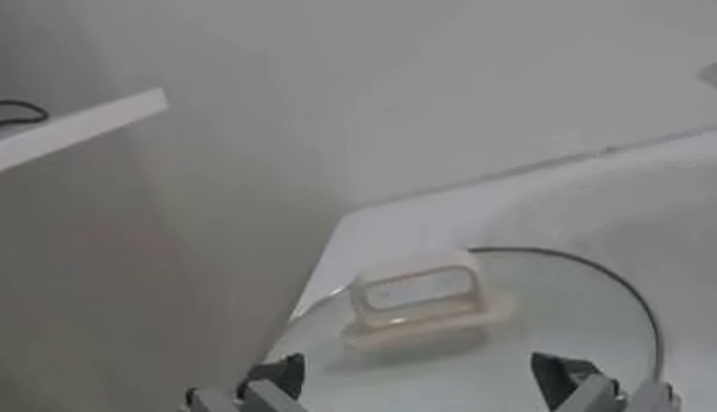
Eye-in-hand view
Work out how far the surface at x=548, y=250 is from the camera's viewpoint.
I'd say 472 mm.
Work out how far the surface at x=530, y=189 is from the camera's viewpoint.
I'd say 612 mm.
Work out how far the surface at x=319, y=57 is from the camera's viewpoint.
I'd say 658 mm.
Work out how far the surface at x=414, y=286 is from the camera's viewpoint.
I'd say 393 mm.
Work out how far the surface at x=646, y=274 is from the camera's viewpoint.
I'd say 396 mm.
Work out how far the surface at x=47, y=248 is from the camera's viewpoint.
I'd say 801 mm.
